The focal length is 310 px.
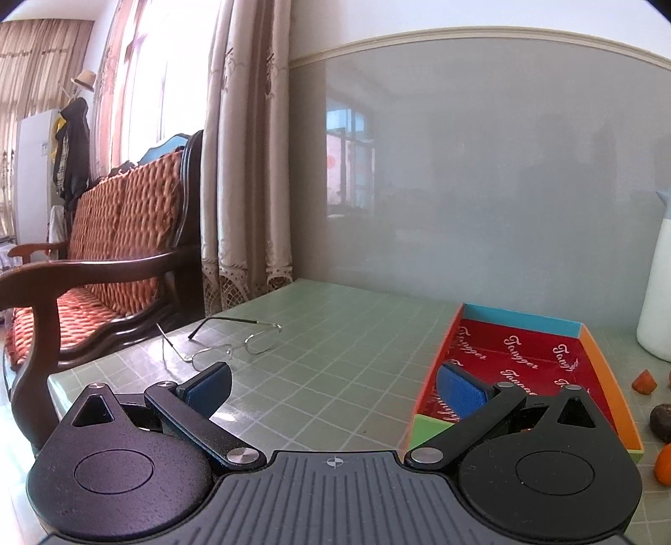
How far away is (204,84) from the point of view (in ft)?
1.90

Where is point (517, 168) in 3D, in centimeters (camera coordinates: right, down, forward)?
(31.3, -20.8, 44.4)

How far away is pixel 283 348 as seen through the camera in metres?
0.37

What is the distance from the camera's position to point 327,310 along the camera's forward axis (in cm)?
50.0

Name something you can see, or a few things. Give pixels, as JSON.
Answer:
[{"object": "box", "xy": [604, 369]}]

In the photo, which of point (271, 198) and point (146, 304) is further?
point (146, 304)

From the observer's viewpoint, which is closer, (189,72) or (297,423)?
(297,423)

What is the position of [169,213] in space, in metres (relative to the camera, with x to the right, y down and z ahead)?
(-0.427, -0.199, 0.713)

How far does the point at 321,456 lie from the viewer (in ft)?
0.20

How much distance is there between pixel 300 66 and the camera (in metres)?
0.61

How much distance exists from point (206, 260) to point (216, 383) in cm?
58.9

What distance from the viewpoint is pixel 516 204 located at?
0.46 meters

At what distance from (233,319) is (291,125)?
1.583ft

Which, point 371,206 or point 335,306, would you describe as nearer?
point 335,306

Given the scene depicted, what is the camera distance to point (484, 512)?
0.04 metres

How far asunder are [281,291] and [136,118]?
4.856 ft

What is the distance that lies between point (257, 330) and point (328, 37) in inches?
26.34

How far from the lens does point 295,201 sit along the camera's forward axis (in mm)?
700
